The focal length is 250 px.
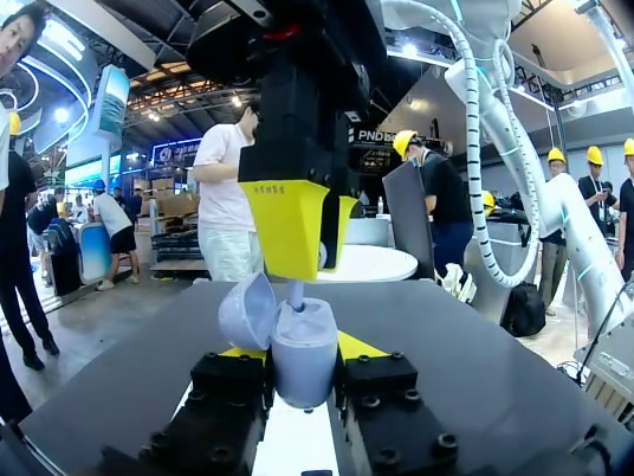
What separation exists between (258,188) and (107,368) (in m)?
0.356

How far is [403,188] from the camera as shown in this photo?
3.741 feet

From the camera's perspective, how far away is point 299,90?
7.4 centimetres

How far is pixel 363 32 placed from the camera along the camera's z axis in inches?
3.30

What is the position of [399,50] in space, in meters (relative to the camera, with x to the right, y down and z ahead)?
(1.197, -2.623, 2.631)

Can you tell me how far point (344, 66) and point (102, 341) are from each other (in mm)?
2017

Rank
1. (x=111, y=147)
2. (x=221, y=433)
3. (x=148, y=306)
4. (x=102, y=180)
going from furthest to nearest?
(x=111, y=147) > (x=102, y=180) > (x=148, y=306) > (x=221, y=433)

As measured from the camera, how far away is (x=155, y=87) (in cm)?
395.5

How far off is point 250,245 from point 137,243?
282.4 cm

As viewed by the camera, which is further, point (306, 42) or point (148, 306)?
point (148, 306)

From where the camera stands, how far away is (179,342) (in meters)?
0.326

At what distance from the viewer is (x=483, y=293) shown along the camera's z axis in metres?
1.672

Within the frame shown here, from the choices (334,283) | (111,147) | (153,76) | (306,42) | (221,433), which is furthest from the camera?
(153,76)

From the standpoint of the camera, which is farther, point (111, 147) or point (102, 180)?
point (111, 147)

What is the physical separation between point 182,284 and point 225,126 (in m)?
2.136

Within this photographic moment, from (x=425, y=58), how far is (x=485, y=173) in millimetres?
2636

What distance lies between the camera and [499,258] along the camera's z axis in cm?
151.2

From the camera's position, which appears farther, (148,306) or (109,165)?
(109,165)

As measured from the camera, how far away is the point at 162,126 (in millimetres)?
5012

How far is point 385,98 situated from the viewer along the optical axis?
5.124 m

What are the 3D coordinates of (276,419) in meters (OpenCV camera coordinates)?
(-0.037, 0.176, 0.192)

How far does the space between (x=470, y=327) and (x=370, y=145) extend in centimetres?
589.8

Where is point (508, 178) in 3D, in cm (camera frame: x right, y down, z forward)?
(351.3, -108.4, 347.7)
